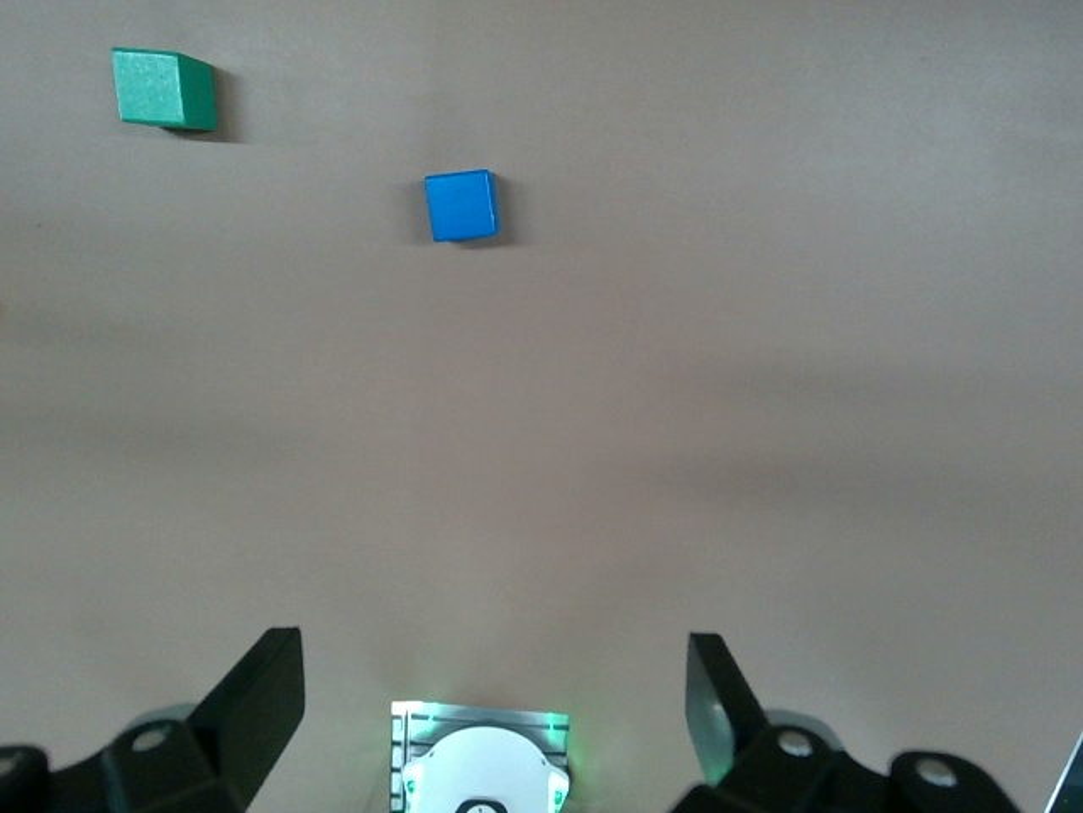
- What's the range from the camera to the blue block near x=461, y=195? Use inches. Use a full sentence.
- The distance between the lens and the blue block near x=461, y=195 is 19.8 in.
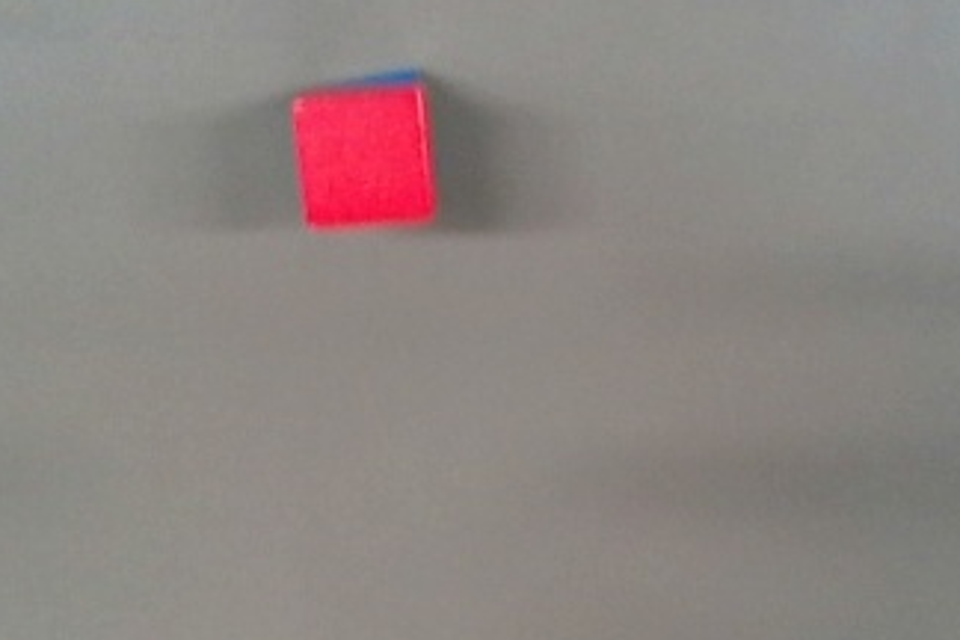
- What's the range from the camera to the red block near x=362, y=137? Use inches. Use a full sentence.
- The distance between the lens and the red block near x=362, y=137 is 16.9 in.
